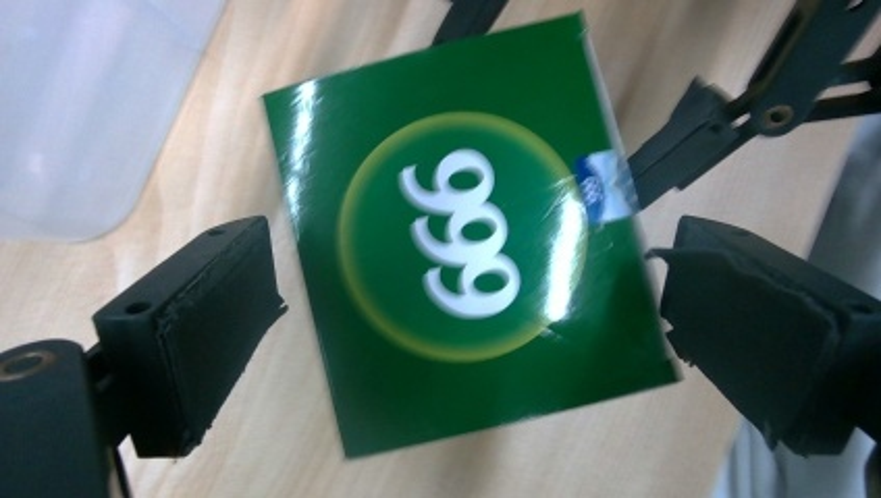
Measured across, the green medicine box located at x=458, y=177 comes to 7.3 cm.
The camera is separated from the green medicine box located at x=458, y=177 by 9.9 cm.
